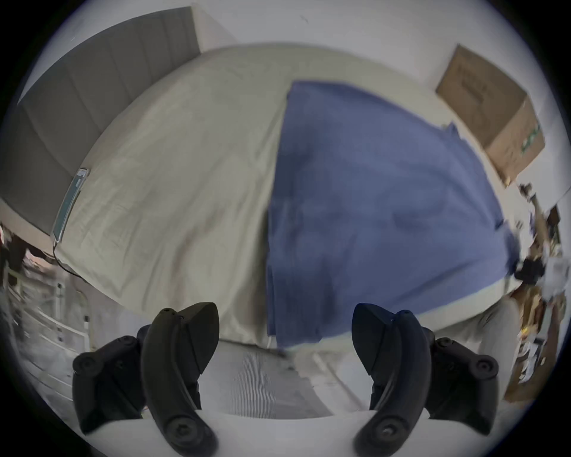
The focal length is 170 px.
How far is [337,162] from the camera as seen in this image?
0.184m

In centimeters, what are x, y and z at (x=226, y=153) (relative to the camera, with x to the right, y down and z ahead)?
(-6.6, -8.4, 17.0)

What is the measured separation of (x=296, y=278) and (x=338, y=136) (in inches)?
7.64

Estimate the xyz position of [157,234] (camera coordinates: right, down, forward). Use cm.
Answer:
(-12.5, 0.5, 13.5)

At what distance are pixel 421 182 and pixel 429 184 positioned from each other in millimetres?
18

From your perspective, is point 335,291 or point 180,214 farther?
point 335,291

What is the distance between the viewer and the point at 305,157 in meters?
0.180

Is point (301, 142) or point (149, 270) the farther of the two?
point (301, 142)

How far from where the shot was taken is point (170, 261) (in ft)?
0.424

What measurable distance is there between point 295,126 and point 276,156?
0.204 ft

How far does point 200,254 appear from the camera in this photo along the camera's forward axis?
0.447ft

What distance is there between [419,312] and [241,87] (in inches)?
17.36

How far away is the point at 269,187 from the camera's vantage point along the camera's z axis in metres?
0.163

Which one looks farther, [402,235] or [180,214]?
[402,235]

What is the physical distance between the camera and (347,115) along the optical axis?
0.707ft

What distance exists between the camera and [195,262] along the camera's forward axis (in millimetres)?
134

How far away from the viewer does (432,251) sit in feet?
0.537
